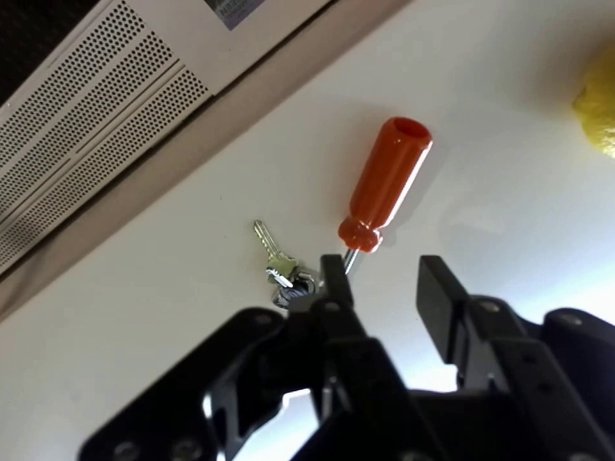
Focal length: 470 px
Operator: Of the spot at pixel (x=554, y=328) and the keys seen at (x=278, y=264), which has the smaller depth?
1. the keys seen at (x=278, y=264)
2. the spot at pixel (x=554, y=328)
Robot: 2
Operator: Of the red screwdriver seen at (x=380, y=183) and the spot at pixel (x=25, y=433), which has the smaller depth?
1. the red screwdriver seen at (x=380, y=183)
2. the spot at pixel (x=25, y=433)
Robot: 1
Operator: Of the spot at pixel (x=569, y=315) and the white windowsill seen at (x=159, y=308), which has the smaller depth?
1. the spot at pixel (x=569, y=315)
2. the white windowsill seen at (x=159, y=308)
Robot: 1
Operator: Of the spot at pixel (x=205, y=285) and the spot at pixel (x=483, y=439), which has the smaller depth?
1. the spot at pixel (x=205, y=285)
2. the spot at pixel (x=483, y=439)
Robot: 2
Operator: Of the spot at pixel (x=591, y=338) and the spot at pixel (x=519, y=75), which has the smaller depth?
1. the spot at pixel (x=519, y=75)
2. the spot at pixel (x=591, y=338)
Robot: 2
